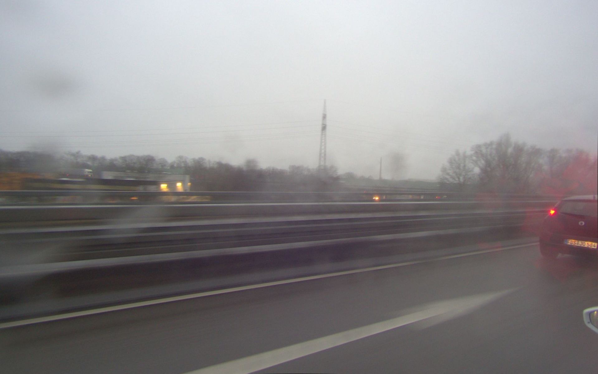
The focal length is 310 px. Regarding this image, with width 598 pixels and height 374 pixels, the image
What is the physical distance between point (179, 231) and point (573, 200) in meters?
7.07

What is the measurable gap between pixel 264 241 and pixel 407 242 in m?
3.75

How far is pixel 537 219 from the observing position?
5872mm

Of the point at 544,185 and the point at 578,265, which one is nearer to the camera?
the point at 578,265

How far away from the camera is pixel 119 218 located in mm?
4833

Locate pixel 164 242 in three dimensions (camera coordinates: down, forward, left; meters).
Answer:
(0.81, 4.89, 2.18)

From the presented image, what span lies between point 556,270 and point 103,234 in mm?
7825

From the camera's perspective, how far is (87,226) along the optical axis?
15.9 ft

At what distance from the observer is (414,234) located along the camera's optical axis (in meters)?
9.00

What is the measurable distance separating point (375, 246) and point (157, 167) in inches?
1445

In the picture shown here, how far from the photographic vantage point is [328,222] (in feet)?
22.9

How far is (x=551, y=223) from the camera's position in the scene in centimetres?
566

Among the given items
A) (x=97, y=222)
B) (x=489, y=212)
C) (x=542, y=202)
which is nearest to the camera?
(x=97, y=222)

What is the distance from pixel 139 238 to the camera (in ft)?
15.4

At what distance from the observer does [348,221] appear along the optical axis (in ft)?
22.4

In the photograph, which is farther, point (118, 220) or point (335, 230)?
point (335, 230)

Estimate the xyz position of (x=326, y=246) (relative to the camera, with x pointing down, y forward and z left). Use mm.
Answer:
(1191, 6589, -538)

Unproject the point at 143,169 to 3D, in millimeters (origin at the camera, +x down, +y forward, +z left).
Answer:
(-2463, 39371, 20235)

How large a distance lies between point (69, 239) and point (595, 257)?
8.29 meters

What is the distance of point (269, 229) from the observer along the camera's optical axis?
19.2 feet

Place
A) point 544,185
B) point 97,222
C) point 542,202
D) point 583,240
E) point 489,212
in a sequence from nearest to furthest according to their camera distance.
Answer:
point 97,222, point 583,240, point 544,185, point 542,202, point 489,212

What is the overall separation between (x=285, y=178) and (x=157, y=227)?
51179mm
